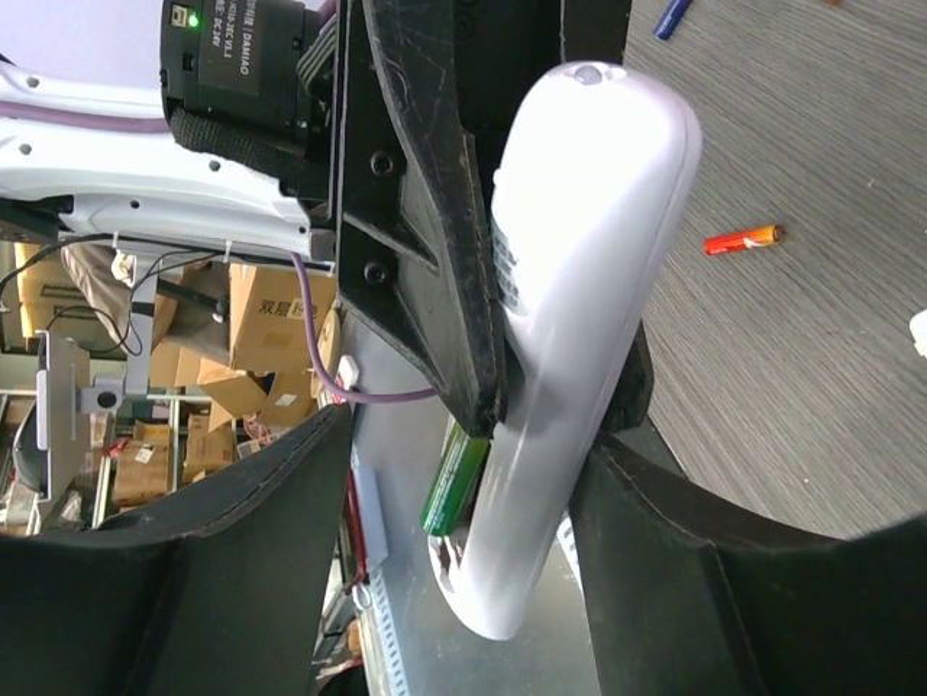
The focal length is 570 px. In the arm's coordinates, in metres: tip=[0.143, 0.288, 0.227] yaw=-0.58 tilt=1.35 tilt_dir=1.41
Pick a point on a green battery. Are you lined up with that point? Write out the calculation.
Green battery: pixel (465, 453)
Going straight down, the gripper lands at: (869, 443)
Error right in the picture ≈ 0.012 m (as if seen from straight overhead; perspective puts the point's pixel left of the landing spot)
Error up in the picture ≈ -0.010 m
Picture right, in the arm's axes = (cos(yaw), sin(yaw)) = (cos(-0.58), sin(-0.58)) = (0.836, -0.548)
Picture up, in the arm's axes = (-sin(yaw), cos(yaw)) = (0.548, 0.836)
Move = error right × picture right + error up × picture up = 0.012 × (0.836, -0.548) + (-0.010) × (0.548, 0.836) = (0.005, -0.015) m
New position = tip + move = (0.143, 0.288) + (0.005, -0.015) = (0.148, 0.273) m
Length of the move = √(0.005² + (-0.015)²) = 0.016 m
Lined up (within 0.02 m)? 0.016 < 0.02, so yes
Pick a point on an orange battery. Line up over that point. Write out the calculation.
Orange battery: pixel (768, 235)
Going straight down, the gripper lands at: (869, 443)
Error right in the picture ≈ -0.027 m
Error up in the picture ≈ 0.108 m
Picture right, in the arm's axes = (cos(yaw), sin(yaw)) = (cos(-0.58), sin(-0.58)) = (0.836, -0.548)
Picture up, in the arm's axes = (-sin(yaw), cos(yaw)) = (0.548, 0.836)
Move = error right × picture right + error up × picture up = -0.027 × (0.836, -0.548) + 0.108 × (0.548, 0.836) = (0.037, 0.105) m
New position = tip + move = (0.143, 0.288) + (0.037, 0.105) = (0.180, 0.393) m
Length of the move = √(0.037² + 0.105²) = 0.111 m
Lined up before the move (within 0.02 m)? 0.111 ≥ 0.02, so no
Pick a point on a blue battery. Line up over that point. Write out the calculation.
Blue battery: pixel (671, 21)
Going straight down, the gripper lands at: (869, 443)
Error right in the picture ≈ -0.071 m
Error up in the picture ≈ 0.273 m
Picture right, in the arm's axes = (cos(yaw), sin(yaw)) = (cos(-0.58), sin(-0.58)) = (0.836, -0.548)
Picture up, in the arm's axes = (-sin(yaw), cos(yaw)) = (0.548, 0.836)
Move = error right × picture right + error up × picture up = -0.071 × (0.836, -0.548) + 0.273 × (0.548, 0.836) = (0.090, 0.267) m
New position = tip + move = (0.143, 0.288) + (0.090, 0.267) = (0.233, 0.555) m
Length of the move = √(0.090² + 0.267²) = 0.282 m
Lined up before the move (within 0.02 m)? 0.282 ≥ 0.02, so no
